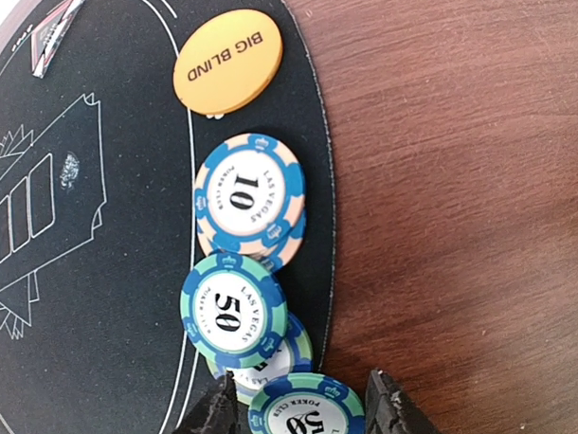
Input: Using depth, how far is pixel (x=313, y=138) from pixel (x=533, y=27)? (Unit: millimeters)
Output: 100 millimetres
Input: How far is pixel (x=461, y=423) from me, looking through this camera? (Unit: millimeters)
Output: 81 millimetres
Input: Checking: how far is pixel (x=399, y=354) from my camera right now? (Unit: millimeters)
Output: 91 millimetres
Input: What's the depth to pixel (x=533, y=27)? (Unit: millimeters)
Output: 83 millimetres
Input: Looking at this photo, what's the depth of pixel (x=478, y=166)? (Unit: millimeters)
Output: 88 millimetres
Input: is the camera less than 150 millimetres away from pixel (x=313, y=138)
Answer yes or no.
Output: yes
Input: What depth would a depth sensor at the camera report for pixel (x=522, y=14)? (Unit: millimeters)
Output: 84 millimetres
